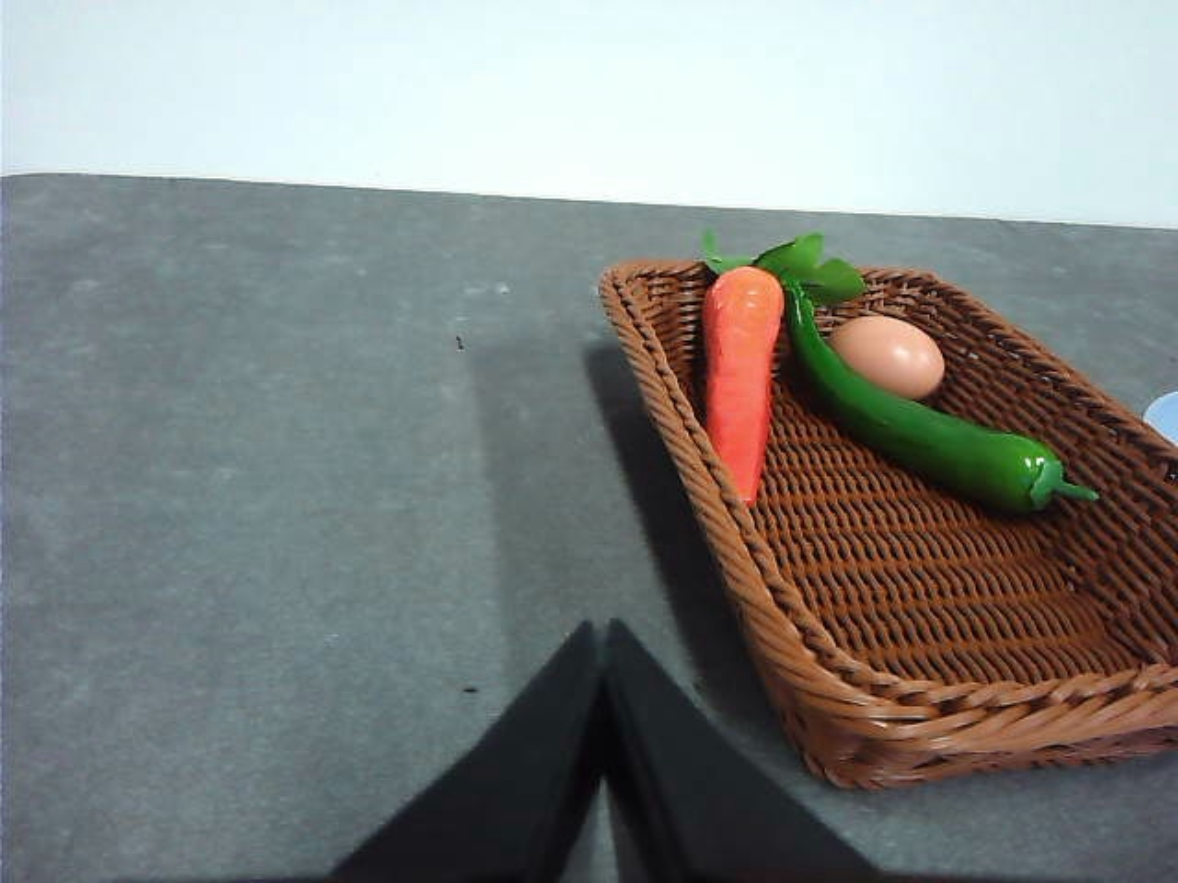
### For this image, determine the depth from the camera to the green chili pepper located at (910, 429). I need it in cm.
37.2

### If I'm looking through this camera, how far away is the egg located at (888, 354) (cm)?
41.1

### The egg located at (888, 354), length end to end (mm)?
54

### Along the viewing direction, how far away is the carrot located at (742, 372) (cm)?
36.7

